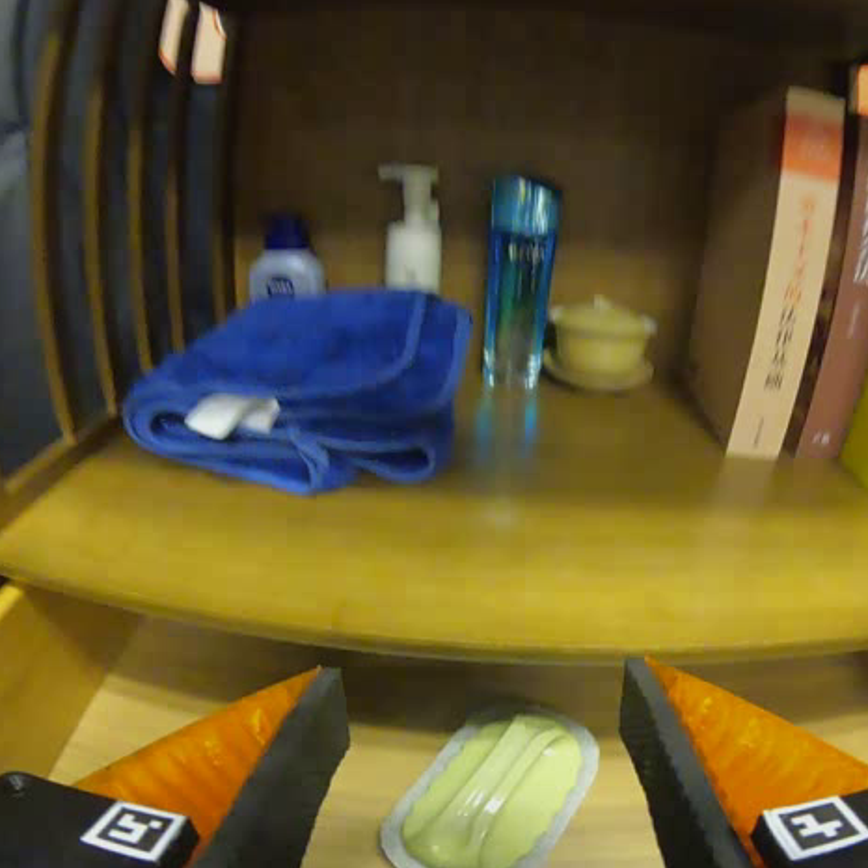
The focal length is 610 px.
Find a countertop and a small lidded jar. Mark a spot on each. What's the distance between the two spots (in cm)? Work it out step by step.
Countertop: pixel (503, 542), depth ≈ 28.8 cm
Small lidded jar: pixel (602, 338), depth ≈ 45.3 cm
Offset across the image ≈ 16.6 cm
Depth offset = 45.3 - 28.8 = 16.5 cm
Distance = √(offset across the image² + depth offset²) = √(16.6² + 16.5²) = 23.4 cm
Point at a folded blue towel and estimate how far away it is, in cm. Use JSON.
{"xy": [308, 388], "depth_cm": 32.0}
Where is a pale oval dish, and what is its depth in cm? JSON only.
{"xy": [492, 801], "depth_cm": 23.8}
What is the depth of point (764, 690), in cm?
33.3
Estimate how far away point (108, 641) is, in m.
0.308
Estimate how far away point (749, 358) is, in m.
0.365
